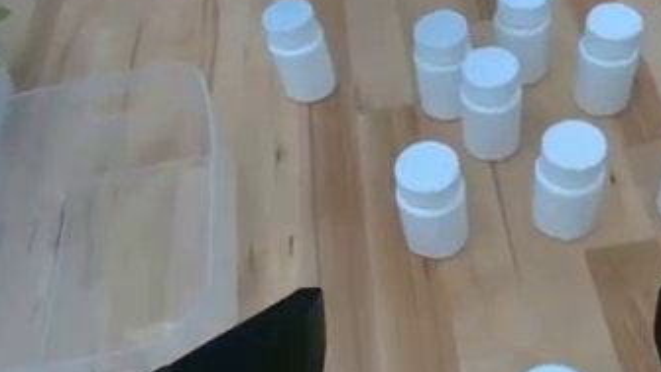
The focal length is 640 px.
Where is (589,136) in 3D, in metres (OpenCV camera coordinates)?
(0.142, -0.027, 0.335)

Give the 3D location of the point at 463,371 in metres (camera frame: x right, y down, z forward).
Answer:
(0.074, 0.103, 0.345)

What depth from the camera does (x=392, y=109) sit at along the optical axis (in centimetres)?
47.4

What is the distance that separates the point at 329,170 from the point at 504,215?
127 mm

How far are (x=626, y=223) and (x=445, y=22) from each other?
17.4 centimetres

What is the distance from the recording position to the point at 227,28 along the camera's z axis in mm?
572

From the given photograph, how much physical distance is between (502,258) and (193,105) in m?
0.273

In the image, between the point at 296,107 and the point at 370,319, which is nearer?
the point at 370,319

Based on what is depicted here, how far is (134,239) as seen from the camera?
1.486 feet

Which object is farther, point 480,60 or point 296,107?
point 296,107

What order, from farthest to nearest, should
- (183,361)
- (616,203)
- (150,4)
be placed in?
1. (150,4)
2. (616,203)
3. (183,361)

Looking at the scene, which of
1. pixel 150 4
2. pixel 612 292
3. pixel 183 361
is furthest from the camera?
pixel 150 4

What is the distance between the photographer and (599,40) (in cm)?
38.4

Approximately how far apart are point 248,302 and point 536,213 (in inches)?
7.28

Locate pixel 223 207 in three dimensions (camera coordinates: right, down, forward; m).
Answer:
(-0.065, 0.014, 0.414)

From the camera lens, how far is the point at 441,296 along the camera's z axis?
37.5cm

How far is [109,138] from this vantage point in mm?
518

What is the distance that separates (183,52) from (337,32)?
5.12 inches

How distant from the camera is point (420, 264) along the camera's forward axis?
392 millimetres

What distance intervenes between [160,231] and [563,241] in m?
0.266

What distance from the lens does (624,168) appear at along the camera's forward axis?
39.9 centimetres

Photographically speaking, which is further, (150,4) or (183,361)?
(150,4)

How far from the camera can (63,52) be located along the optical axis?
596 mm
